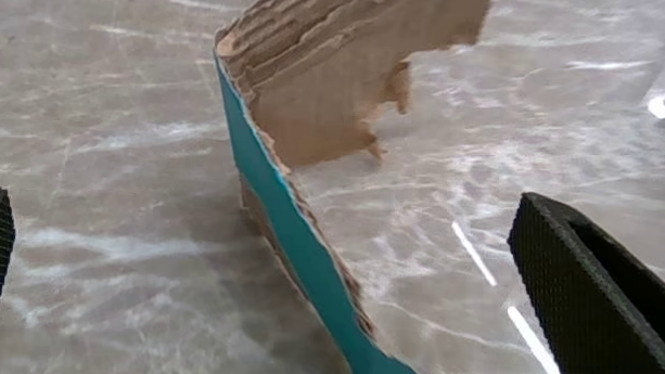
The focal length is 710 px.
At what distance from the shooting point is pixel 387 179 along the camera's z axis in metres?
0.198

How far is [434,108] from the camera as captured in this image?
220mm

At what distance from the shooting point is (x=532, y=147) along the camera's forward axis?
0.704 ft

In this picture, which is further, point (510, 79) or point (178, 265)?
point (510, 79)

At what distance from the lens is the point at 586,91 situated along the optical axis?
0.235 meters

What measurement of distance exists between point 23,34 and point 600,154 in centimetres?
17.8

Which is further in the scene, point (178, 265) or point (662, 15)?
point (662, 15)

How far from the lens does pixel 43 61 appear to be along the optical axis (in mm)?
211

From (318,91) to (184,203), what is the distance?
0.145ft

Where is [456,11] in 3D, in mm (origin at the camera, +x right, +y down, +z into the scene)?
(28, -41, 179)

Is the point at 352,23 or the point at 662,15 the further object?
the point at 662,15

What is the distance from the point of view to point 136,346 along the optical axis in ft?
0.494

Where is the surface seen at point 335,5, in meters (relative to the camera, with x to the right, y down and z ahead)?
(0.000, -0.038, 0.155)

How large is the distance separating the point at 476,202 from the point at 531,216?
0.238ft

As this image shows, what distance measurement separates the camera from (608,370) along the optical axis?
0.323 ft

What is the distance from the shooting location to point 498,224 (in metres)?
0.193

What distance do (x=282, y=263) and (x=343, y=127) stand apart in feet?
0.134

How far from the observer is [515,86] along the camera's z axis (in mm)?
232

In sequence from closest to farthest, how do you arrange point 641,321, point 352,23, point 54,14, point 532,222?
point 641,321, point 532,222, point 352,23, point 54,14

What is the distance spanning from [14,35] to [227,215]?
3.95 inches

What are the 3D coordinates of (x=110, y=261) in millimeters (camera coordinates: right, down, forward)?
(-54, 18, 165)

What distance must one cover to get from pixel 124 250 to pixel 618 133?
5.75 inches

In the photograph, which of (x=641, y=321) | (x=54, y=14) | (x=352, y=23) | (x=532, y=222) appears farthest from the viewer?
(x=54, y=14)
